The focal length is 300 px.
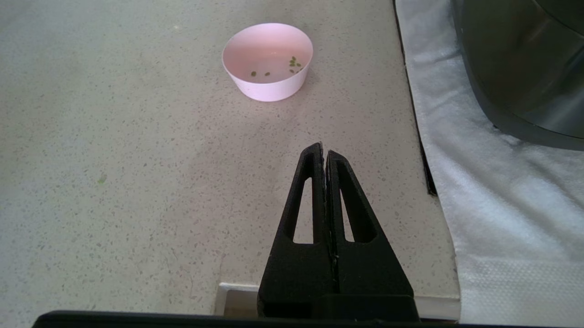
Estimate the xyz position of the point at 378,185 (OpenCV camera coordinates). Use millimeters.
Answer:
(99, 19, 345)

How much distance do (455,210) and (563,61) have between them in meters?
0.161

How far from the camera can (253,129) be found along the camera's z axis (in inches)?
15.51

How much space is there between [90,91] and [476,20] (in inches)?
20.16

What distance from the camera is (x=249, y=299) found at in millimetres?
289

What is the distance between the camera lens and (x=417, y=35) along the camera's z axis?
46.6cm

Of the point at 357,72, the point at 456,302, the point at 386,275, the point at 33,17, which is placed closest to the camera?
the point at 386,275

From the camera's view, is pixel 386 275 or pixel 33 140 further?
pixel 33 140

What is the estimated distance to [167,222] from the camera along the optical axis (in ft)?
1.090

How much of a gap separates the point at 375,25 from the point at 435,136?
250 millimetres

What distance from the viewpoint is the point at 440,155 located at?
352mm

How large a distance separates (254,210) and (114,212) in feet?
0.537

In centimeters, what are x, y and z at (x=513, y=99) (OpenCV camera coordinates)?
(21.8, -6.9, 29.1)

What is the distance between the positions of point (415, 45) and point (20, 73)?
2.062ft

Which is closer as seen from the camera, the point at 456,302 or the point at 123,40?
the point at 456,302

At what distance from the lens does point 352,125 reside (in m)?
0.393

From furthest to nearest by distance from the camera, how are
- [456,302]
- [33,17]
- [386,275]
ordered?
[33,17], [456,302], [386,275]

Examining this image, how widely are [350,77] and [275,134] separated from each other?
0.151 meters

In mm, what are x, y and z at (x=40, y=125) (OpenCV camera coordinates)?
(-356, -61, 415)

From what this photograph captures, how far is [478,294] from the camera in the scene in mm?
280

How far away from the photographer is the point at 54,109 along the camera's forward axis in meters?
0.429

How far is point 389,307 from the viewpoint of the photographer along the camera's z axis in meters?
0.066
